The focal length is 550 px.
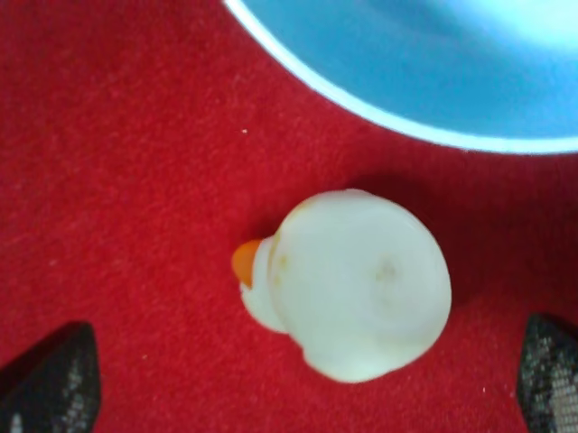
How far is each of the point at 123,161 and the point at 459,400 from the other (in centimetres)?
12.1

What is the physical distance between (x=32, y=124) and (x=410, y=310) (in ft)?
0.379

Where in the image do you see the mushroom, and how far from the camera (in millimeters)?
(357, 285), 119 millimeters

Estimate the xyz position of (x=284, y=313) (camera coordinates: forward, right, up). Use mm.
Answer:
(124, -2, -22)

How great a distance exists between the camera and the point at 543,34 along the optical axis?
0.123m

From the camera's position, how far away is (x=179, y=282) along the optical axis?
167mm

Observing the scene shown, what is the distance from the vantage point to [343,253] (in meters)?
0.119

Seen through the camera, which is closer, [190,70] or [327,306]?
[327,306]

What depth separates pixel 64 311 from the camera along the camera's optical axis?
6.94 inches

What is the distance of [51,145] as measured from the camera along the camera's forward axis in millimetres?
159

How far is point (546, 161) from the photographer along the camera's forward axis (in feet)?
0.460

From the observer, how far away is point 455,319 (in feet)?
0.516

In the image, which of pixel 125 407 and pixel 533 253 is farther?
pixel 125 407

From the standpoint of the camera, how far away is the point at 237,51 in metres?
0.143

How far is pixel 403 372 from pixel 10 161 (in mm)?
131

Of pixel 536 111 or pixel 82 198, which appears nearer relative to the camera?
pixel 536 111

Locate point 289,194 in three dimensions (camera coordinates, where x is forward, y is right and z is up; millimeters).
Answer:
(153, 0, 6)

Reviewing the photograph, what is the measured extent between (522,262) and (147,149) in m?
0.107
